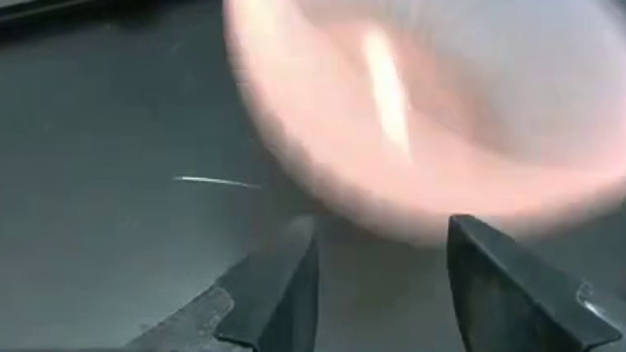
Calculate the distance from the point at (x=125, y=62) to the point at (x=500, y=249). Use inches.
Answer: Approximately 10.9 inches.
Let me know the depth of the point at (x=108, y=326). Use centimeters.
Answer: About 25.0 centimeters.
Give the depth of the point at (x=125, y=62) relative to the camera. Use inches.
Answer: Around 12.3 inches.
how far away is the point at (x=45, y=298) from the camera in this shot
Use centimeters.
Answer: 25.2 centimeters from the camera.
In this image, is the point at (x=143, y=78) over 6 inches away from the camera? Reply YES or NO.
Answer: YES.
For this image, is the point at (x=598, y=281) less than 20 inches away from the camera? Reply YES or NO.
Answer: YES.
